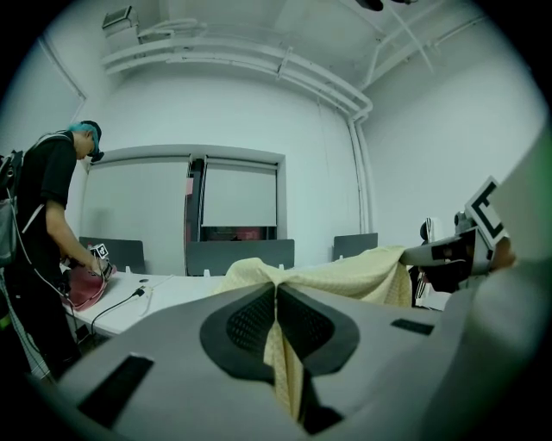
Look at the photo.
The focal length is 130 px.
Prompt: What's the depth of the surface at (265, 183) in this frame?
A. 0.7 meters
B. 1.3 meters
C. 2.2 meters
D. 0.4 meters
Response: B.

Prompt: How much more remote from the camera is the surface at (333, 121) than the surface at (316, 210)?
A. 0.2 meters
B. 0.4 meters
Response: A.

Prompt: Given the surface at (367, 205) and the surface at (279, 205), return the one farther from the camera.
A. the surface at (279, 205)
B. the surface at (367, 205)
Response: B.

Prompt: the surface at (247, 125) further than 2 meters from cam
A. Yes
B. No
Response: B.

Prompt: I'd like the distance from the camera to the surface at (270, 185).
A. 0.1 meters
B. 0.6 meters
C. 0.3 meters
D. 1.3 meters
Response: D.

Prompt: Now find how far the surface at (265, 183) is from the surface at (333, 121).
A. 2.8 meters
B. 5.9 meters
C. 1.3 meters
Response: C.

